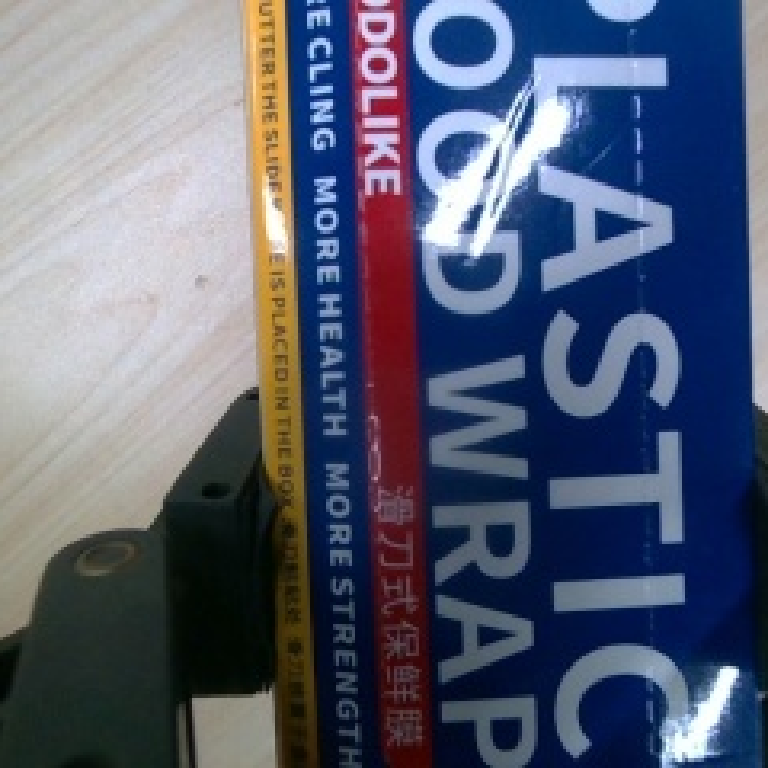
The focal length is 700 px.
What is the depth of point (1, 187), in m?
0.186
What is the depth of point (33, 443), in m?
0.197
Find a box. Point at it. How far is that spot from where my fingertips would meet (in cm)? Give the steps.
Where the fingertips would meet: at (478, 430), depth ≈ 11.4 cm
Box: at (500, 238), depth ≈ 7.6 cm
Forward = object depth - fingertip depth = 7.6 - 11.4 = -3.8 cm
Right of the fingertips ≈ -0.1 cm
Down from the fingertips ≈ -2.3 cm
Total distance = sqrt(forward^2 + right^2 + down^2) = sqrt((-3.8)^2 + (-0.1)^2 + (-2.3)^2) = 4.4 cm
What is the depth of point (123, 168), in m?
0.190
